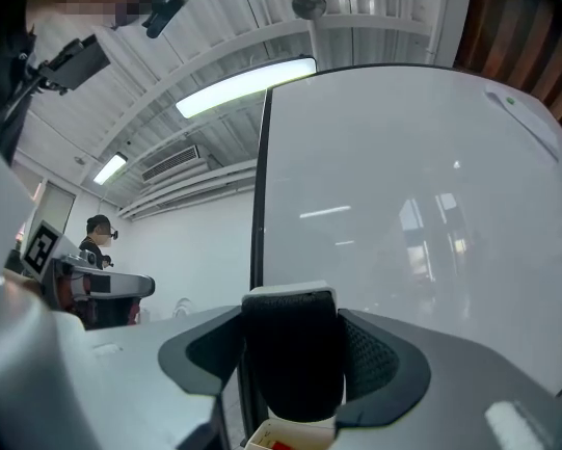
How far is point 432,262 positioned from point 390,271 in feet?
0.182

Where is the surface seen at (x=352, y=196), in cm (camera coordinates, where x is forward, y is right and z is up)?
(19.8, 9.6, 3.9)

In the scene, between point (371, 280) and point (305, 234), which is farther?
point (305, 234)

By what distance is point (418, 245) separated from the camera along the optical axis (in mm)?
146

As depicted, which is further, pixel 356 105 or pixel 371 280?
pixel 356 105

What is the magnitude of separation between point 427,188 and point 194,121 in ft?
7.140

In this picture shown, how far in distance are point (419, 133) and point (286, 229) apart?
276mm

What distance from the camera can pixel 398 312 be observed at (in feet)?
0.434

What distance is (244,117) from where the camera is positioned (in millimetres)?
1565

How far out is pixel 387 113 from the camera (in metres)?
0.221

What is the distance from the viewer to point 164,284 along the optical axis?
226.6 centimetres

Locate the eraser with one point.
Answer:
(291, 360)

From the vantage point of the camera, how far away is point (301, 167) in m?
0.244

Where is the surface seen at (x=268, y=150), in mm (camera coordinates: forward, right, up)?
(288, -25, 144)

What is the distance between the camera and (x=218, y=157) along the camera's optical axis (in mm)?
2135

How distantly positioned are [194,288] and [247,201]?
1504 mm

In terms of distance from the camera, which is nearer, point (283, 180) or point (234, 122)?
point (283, 180)

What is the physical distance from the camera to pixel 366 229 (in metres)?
0.177
